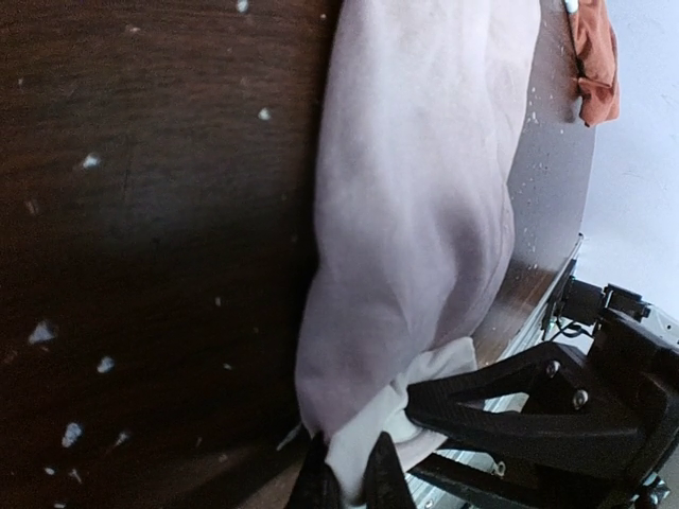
What's the approach distance from the fingertips to the cloth seen at column 425, row 106, in cm?
2.6 cm
Which way is the cloth seen at column 425, row 106 from the gripper, left or right?
Right
